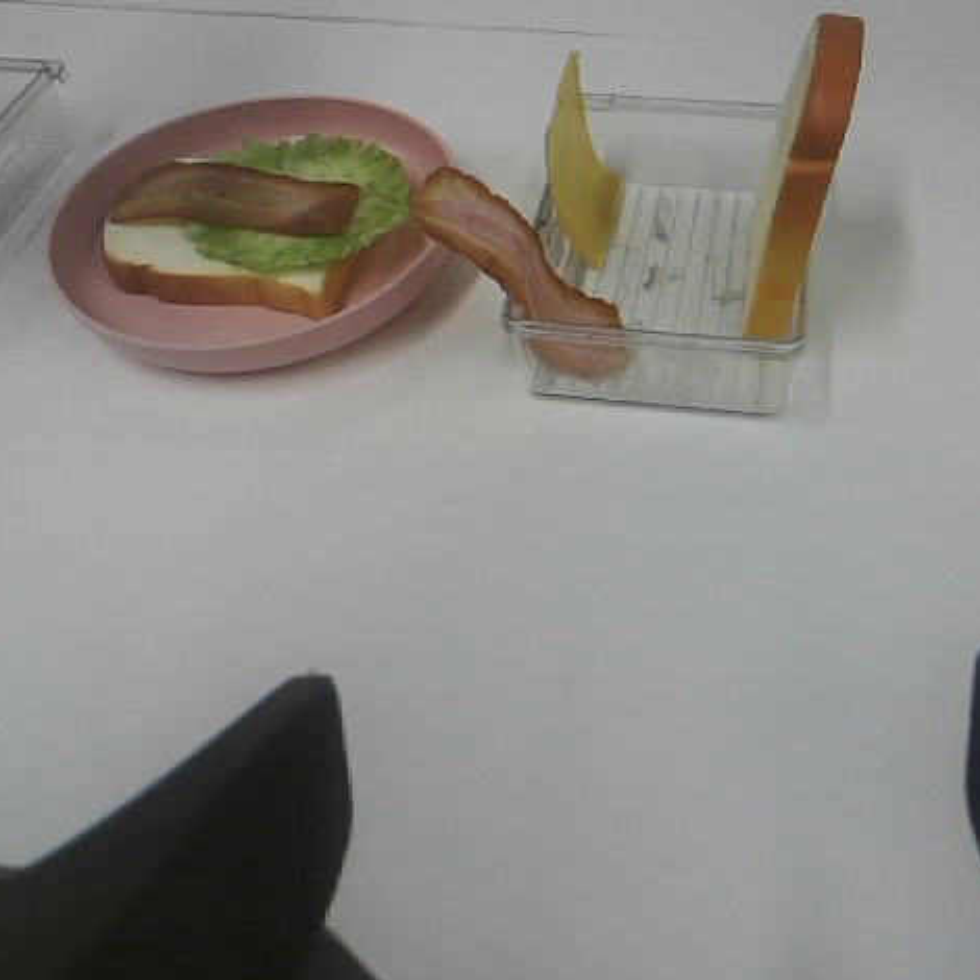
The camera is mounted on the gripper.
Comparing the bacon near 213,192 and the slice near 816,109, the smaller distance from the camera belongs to the slice.
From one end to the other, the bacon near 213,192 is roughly 12.1 cm.
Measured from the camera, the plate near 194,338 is 50.9 cm away.
